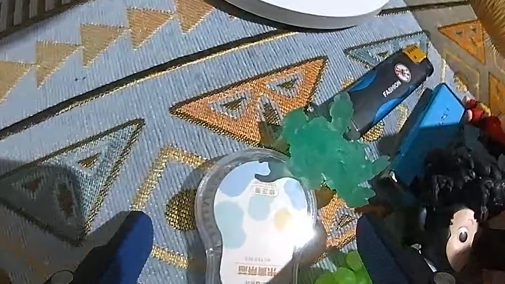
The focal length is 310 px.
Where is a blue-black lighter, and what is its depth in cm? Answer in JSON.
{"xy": [389, 89], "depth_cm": 15.5}
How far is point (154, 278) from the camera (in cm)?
11.4
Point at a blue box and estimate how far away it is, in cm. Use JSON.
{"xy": [430, 138], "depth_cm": 15.0}
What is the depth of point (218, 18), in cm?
15.9
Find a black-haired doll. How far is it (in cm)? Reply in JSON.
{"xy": [463, 204], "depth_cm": 11.2}
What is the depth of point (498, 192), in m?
0.11
